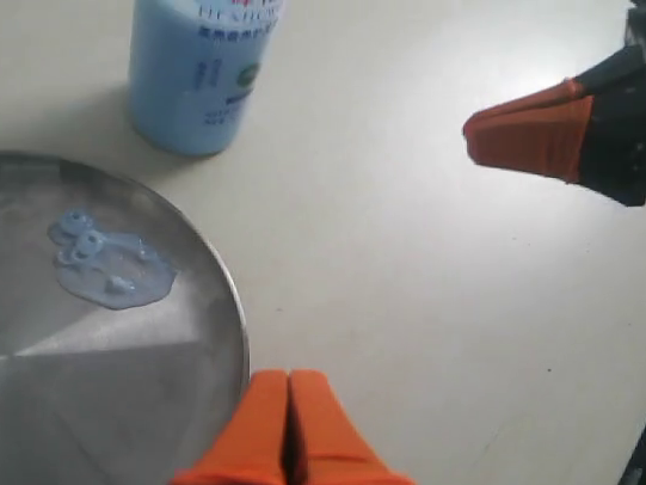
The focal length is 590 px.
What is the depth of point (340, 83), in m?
0.518
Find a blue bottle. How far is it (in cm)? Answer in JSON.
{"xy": [197, 50], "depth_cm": 32.6}
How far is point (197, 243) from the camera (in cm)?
38.1
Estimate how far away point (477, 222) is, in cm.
48.6
